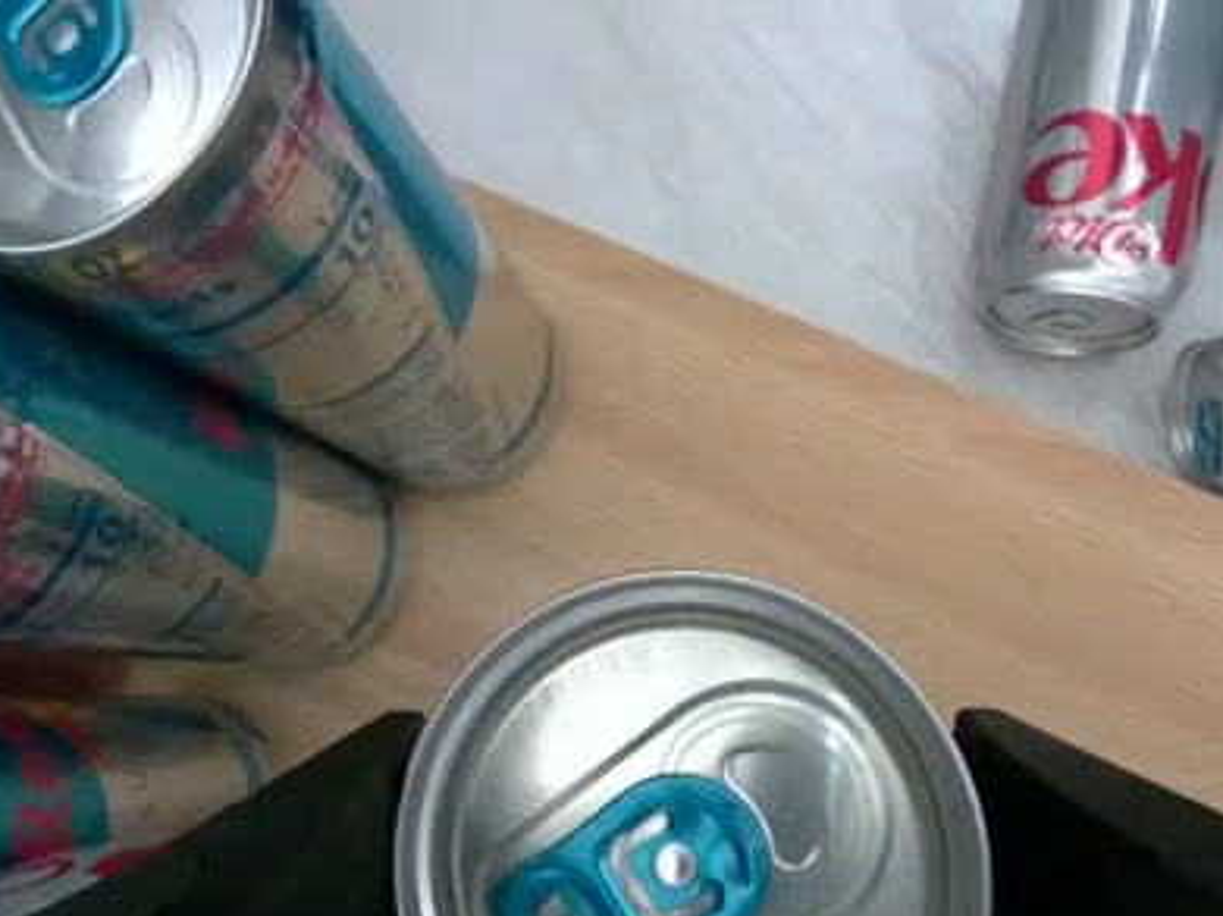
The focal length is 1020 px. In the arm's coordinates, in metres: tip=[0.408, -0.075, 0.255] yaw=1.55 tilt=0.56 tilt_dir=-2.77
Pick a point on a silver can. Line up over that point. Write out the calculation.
Silver can: at (694, 864)
Spot straight below the gripper: (676, 751)
Gap right in the picture ≈ 0.004 m
Gap up in the picture ≈ -0.010 m
Picture right, in the arm's axes = (cos(yaw), sin(yaw)) = (cos(1.55), sin(1.55)) = (0.021, 1.000)
Picture up, in the arm's axes = (-sin(yaw), cos(yaw)) = (-1.000, 0.021)
Move = gap right × picture right + gap up × picture up = 0.004 × (0.021, 1.000) + (-0.010) × (-1.000, 0.021) = (0.010, 0.004) m
New position = tip + move = (0.408, -0.075) + (0.010, 0.004) = (0.418, -0.071) m
Distance to move = √(0.010² + 0.004²) = 0.011 m
Lined up before moving (within 0.02 m)? 0.011 < 0.02, so yes
